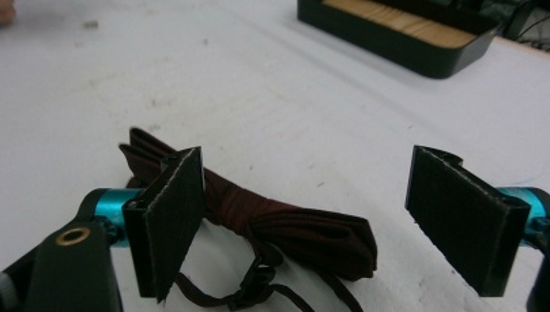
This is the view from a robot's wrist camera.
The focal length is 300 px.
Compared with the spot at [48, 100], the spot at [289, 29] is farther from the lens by 0.096 m.
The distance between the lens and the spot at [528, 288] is 0.134 m.
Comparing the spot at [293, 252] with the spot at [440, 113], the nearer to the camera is the spot at [293, 252].
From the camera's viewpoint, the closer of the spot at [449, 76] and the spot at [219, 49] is the spot at [449, 76].
